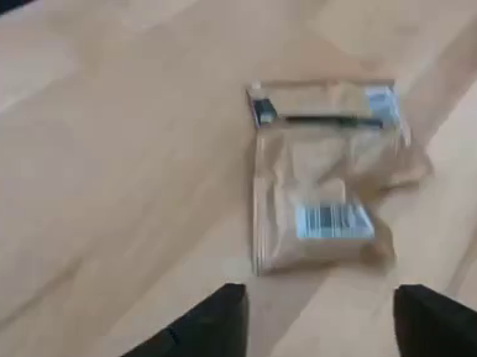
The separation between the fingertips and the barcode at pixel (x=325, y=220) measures 4.6 cm.
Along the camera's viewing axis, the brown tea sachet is 17.3 cm out.
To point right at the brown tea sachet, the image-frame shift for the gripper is up.
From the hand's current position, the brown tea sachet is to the right.
